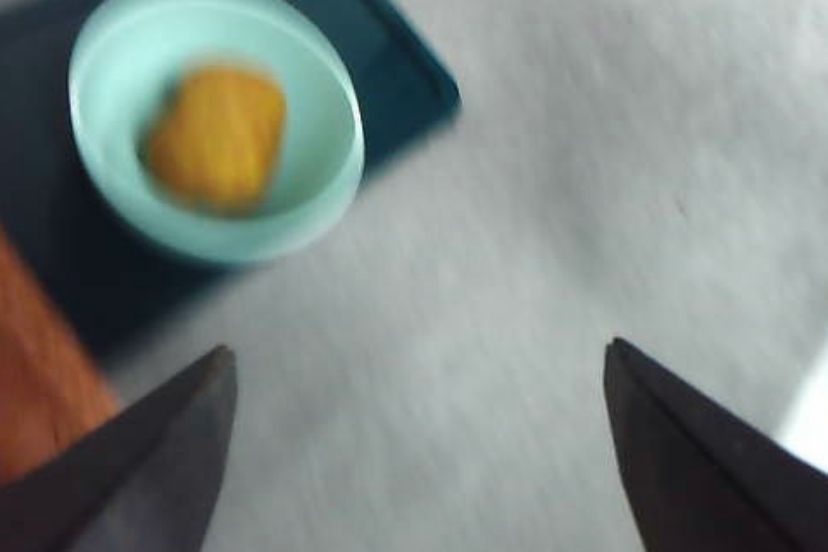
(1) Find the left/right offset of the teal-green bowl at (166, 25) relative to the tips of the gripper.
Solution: It's 11.8 centimetres to the left.
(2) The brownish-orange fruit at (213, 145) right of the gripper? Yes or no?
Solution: No.
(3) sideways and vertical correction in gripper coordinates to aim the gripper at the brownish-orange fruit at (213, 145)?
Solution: Move the gripper 9.4 centimetres to the left and 3.7 centimetres down.
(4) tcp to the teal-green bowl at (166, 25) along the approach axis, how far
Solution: 25.5 centimetres more.
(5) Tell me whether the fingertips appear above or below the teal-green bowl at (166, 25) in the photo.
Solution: In the photo, the fingertips are below the teal-green bowl at (166, 25).
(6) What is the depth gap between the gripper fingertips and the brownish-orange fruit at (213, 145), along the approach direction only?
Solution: About 22.3 centimetres, forward only.
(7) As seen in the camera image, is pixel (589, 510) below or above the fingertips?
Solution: Pixel (589, 510) appears below the fingertips in the camera image.
